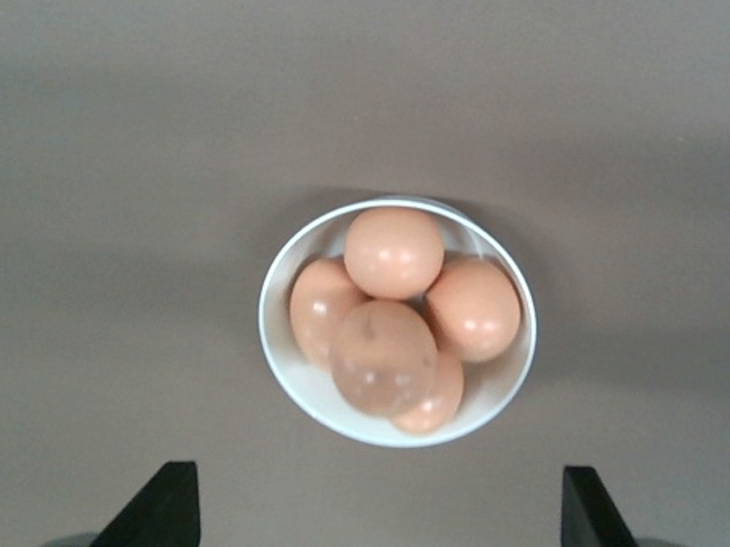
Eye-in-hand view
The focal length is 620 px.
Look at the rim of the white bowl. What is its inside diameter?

114mm.

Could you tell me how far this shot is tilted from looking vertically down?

26 degrees.

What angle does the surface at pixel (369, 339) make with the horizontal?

42 degrees.

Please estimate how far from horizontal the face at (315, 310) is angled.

17 degrees.

